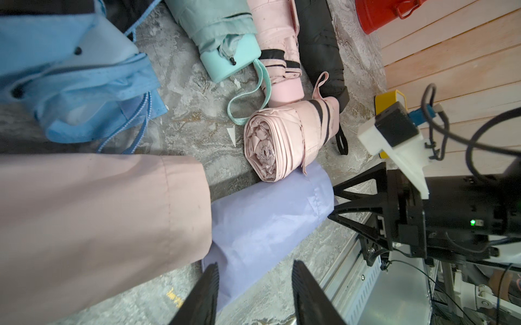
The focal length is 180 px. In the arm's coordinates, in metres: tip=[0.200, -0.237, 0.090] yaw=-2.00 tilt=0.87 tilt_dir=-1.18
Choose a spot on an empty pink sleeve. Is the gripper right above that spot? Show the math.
Empty pink sleeve: at (99, 219)
Where the gripper would land: (216, 248)
Offset right in the image ≈ -0.065 m
Offset up in the image ≈ 0.025 m
Image right, in the arm's axes = (cos(yaw), sin(yaw)) = (cos(-2.00), sin(-2.00)) = (-0.416, -0.909)
Image up, in the arm's axes = (-sin(yaw), cos(yaw)) = (0.909, -0.416)
Move = offset right × image right + offset up × image up = -0.065 × (-0.416, -0.909) + 0.025 × (0.909, -0.416) = (0.050, 0.049) m
Target = tip + move = (0.200, -0.237) + (0.050, 0.049) = (0.250, -0.188) m
Distance to move = √(0.050² + 0.049²) = 0.070 m
Lined up (within 0.02 m)? 0.070 ≥ 0.02, so no
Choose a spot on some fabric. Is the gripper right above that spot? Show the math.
Fabric: at (253, 225)
Where the gripper would land: (216, 248)
Offset right in the image ≈ 0.030 m
Offset up in the image ≈ 0.012 m
Image right, in the arm's axes = (cos(yaw), sin(yaw)) = (cos(-2.00), sin(-2.00)) = (-0.416, -0.909)
Image up, in the arm's axes = (-sin(yaw), cos(yaw)) = (0.909, -0.416)
Move = offset right × image right + offset up × image up = 0.030 × (-0.416, -0.909) + 0.012 × (0.909, -0.416) = (-0.002, -0.032) m
Target = tip + move = (0.200, -0.237) + (-0.002, -0.032) = (0.198, -0.269) m
Distance to move = √((-0.002)² + (-0.032)²) = 0.032 m
Lined up (within 0.02 m)? 0.032 ≥ 0.02, so no
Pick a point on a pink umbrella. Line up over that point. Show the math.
Pink umbrella: at (281, 140)
Where the gripper would land: (216, 248)
Offset right in the image ≈ 0.053 m
Offset up in the image ≈ 0.079 m
Image right, in the arm's axes = (cos(yaw), sin(yaw)) = (cos(-2.00), sin(-2.00)) = (-0.416, -0.909)
Image up, in the arm's axes = (-sin(yaw), cos(yaw)) = (0.909, -0.416)
Move = offset right × image right + offset up × image up = 0.053 × (-0.416, -0.909) + 0.079 × (0.909, -0.416) = (0.050, -0.081) m
Target = tip + move = (0.200, -0.237) + (0.050, -0.081) = (0.250, -0.318) m
Distance to move = √(0.050² + (-0.081)²) = 0.095 m
Lined up before the move (within 0.02 m)? 0.095 ≥ 0.02, so no
